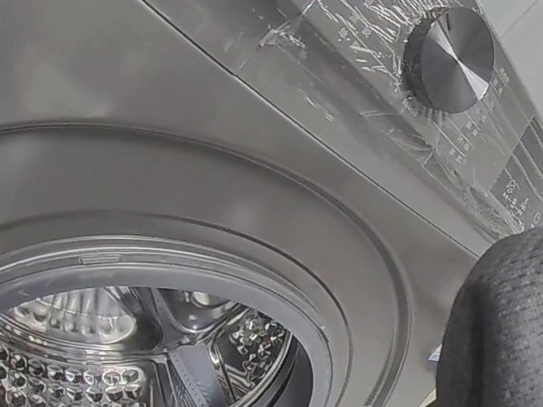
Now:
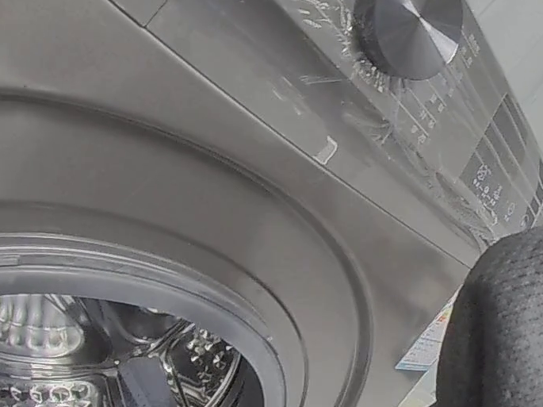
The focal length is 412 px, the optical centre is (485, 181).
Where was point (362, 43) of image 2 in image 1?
[410, 83]
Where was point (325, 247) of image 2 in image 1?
[373, 250]
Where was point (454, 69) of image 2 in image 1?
[487, 100]
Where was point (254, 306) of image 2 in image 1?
[310, 298]
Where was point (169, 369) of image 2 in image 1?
[215, 357]
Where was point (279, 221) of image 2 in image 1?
[336, 228]
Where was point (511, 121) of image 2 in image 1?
[538, 142]
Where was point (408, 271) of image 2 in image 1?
[439, 273]
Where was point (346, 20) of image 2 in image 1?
[397, 65]
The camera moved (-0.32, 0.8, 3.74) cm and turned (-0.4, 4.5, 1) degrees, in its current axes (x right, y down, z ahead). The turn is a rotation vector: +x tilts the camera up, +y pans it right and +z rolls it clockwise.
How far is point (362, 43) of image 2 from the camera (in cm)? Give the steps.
Same point in image 1: (410, 83)
Lens distortion: too large to triangulate
Depth by eye ≈ 17.2 cm
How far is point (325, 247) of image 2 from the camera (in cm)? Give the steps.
Same point in image 1: (373, 250)
Lens distortion: too large to triangulate
Depth by eye ≈ 22.9 cm
